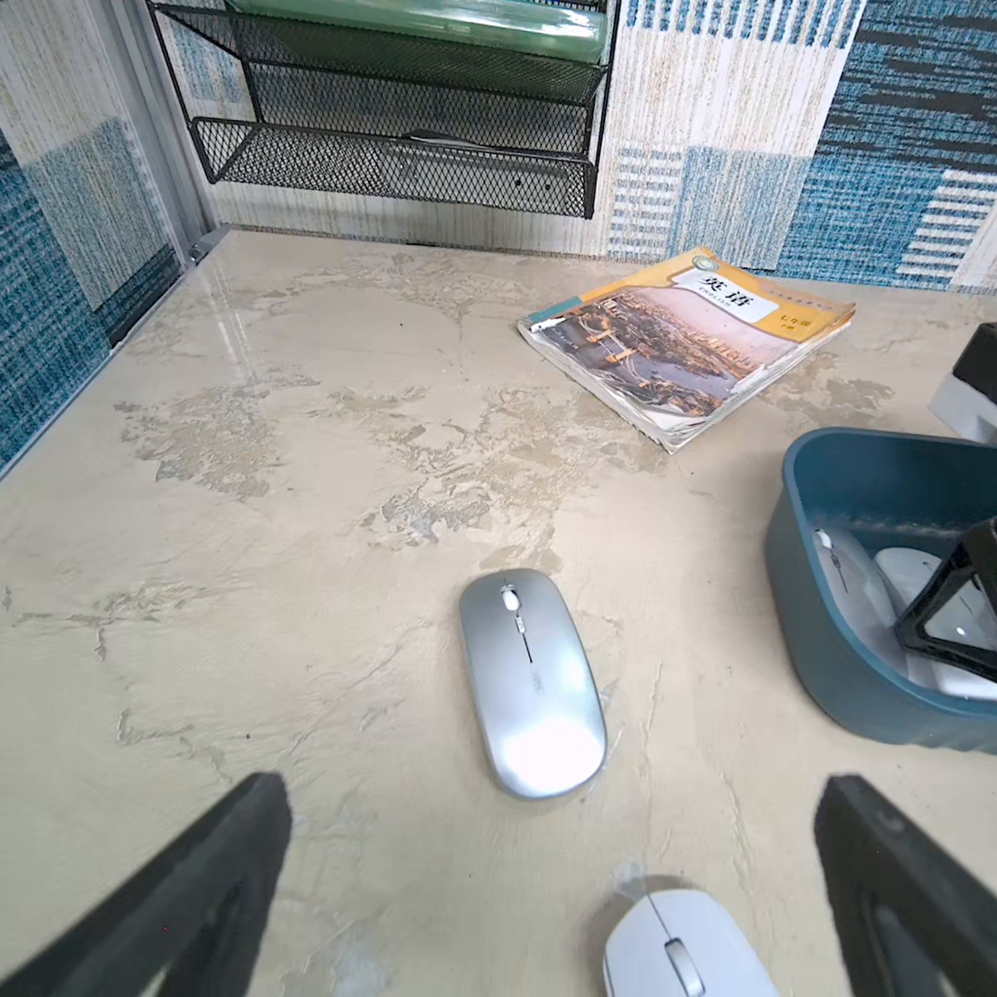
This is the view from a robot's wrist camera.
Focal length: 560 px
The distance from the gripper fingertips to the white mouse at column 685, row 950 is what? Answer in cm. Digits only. 15.2
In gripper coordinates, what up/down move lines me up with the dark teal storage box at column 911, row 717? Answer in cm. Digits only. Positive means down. 10.1
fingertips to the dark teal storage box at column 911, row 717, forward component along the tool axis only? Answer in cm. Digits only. 10.6
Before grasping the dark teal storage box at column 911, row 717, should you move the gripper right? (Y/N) Y
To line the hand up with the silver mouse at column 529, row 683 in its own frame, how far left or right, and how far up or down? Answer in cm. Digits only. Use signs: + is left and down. 1.4, 10.3
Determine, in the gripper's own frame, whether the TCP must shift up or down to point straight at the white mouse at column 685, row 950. down
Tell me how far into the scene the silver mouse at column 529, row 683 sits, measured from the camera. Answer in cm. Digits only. 25.4
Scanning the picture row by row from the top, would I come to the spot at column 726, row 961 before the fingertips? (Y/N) N
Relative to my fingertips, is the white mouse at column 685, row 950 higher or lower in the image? lower
